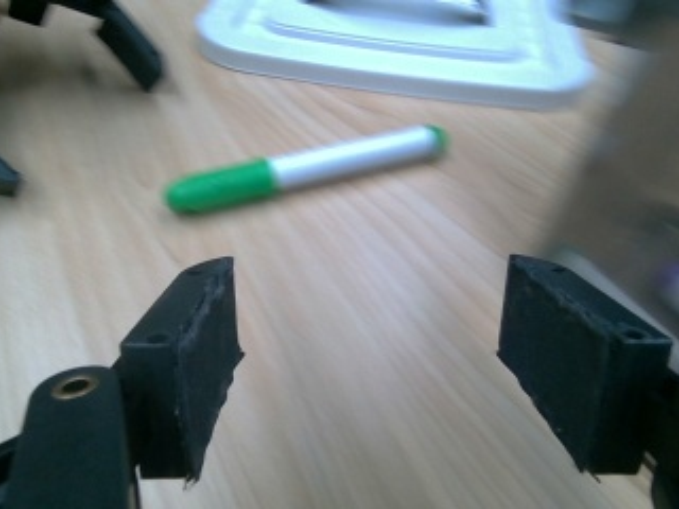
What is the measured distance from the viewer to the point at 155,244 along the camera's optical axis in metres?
0.191

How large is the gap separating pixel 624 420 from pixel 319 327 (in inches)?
4.52

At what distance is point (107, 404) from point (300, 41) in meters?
0.265

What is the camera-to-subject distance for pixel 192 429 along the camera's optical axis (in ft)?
0.232

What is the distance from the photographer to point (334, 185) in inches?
8.58

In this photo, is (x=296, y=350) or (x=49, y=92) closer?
(x=296, y=350)

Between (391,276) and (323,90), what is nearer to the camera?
(391,276)

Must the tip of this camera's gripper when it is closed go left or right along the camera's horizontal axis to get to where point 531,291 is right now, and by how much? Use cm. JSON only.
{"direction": "right", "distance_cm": 3.1}

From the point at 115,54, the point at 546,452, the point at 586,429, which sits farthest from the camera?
the point at 115,54

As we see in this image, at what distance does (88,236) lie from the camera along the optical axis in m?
0.192

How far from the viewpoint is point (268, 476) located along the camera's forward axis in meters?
0.143

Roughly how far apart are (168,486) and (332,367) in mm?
63

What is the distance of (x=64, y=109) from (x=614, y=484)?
0.954 ft

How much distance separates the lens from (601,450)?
7.3 cm

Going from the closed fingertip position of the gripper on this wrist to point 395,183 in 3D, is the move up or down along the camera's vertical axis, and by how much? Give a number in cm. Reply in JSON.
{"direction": "up", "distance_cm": 4.1}

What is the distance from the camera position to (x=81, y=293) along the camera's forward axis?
17.5 centimetres

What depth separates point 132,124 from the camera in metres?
0.236

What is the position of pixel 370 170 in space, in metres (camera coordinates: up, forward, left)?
(0.041, 0.226, -0.015)

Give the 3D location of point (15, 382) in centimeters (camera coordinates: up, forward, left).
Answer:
(-4.4, 15.3, 11.0)

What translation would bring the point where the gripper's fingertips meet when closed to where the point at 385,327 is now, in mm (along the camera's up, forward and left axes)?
(-21, 64, -11)

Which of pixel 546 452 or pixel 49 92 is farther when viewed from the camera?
pixel 49 92

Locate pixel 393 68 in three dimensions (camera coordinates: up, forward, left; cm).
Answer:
(10.7, 26.5, -3.1)

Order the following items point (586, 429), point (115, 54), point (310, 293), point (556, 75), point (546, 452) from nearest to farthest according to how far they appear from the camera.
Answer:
point (586, 429)
point (546, 452)
point (310, 293)
point (115, 54)
point (556, 75)

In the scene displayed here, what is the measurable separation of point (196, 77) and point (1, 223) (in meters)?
0.130

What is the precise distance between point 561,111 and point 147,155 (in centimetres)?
22.8

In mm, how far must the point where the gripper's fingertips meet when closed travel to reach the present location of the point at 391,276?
79

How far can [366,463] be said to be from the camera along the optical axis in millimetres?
147
